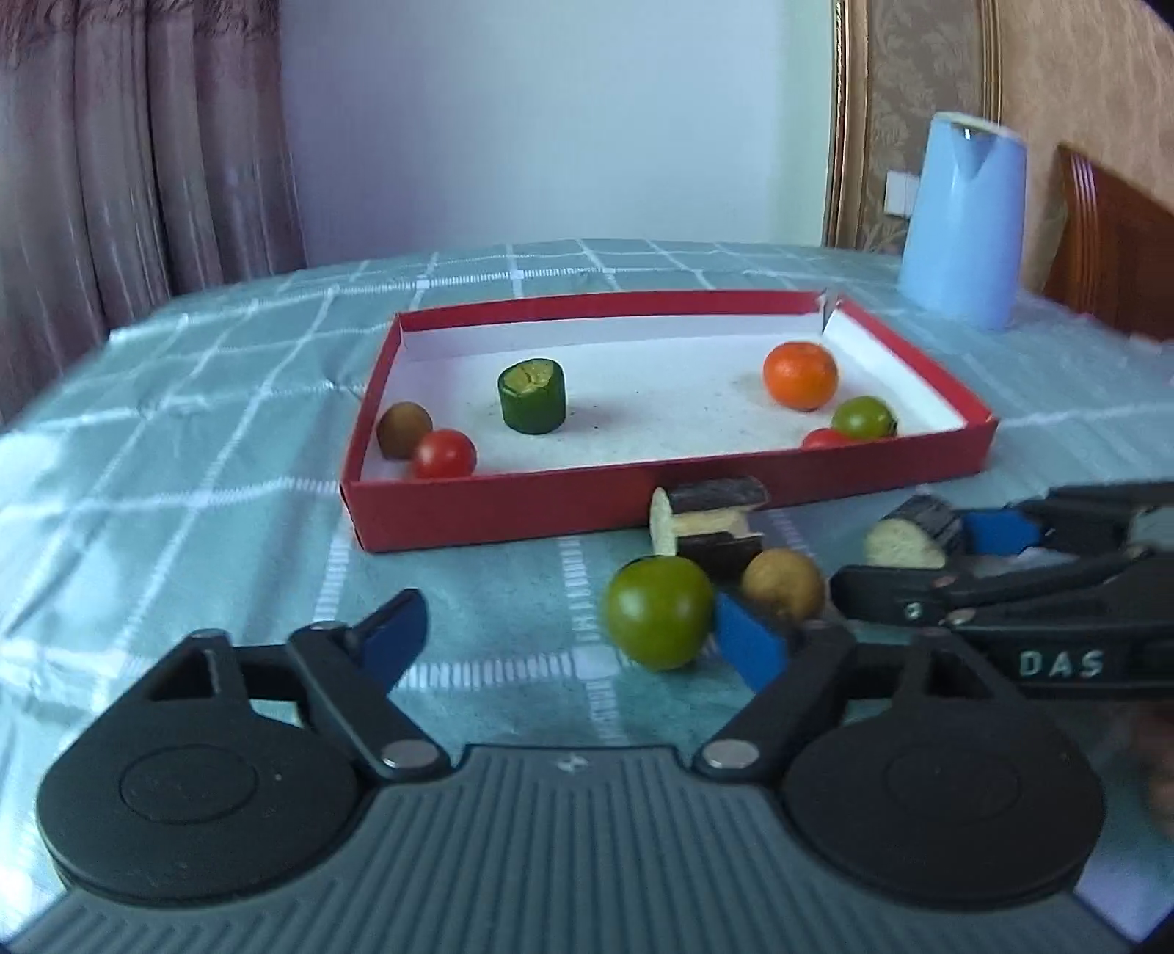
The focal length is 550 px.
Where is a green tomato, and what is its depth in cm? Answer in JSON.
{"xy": [658, 604], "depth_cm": 15.0}
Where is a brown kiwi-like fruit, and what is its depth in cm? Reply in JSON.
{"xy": [405, 422], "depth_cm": 24.3}
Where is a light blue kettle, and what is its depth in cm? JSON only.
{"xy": [963, 246], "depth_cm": 43.9}
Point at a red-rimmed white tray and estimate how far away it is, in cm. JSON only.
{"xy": [666, 395], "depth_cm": 30.6}
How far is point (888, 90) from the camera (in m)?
0.759
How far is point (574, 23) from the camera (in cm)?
86.6
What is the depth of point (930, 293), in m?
0.491
